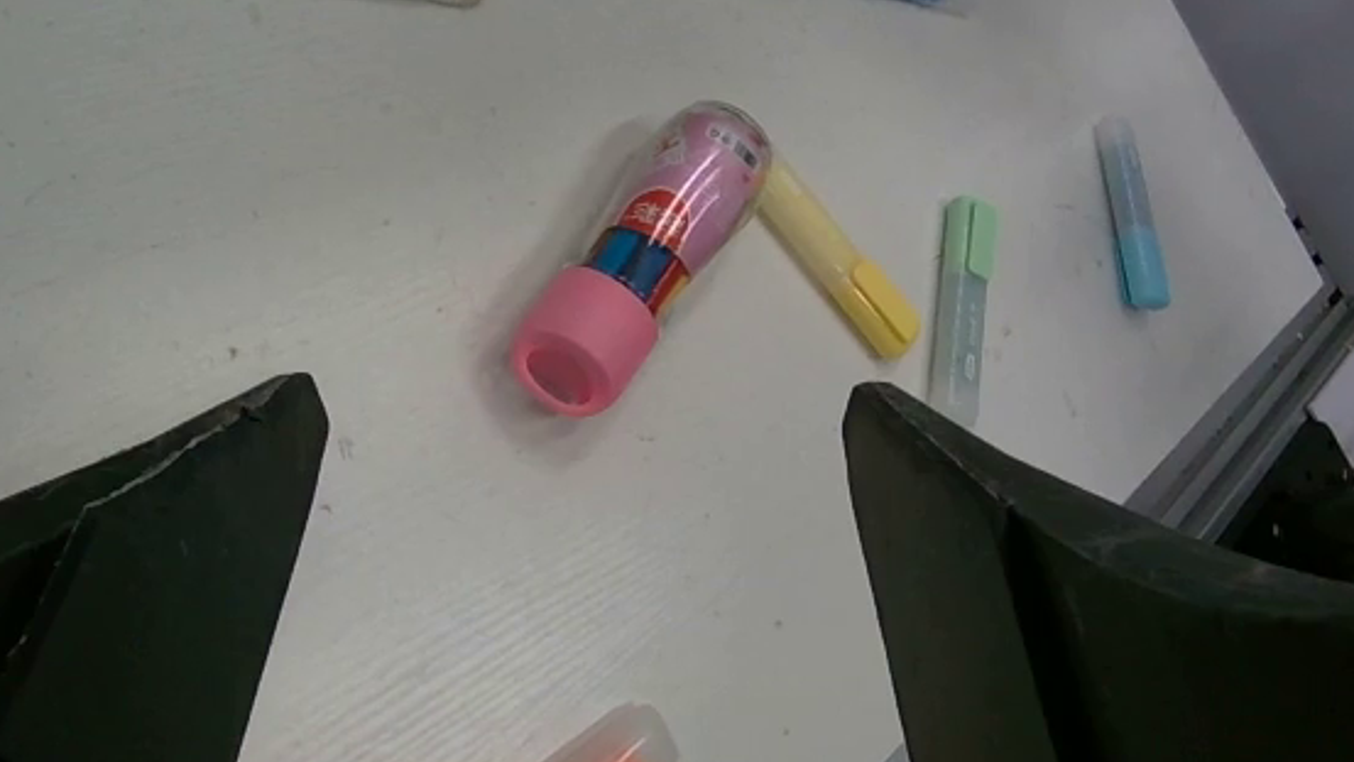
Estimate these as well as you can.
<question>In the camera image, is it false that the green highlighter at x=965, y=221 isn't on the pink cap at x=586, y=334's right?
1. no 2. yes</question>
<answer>2.</answer>
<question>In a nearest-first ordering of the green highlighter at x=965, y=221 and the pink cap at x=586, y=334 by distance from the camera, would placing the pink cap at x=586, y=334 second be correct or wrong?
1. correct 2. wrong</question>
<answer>2.</answer>
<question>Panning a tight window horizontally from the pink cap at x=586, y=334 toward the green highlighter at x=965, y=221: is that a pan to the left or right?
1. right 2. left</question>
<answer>1.</answer>
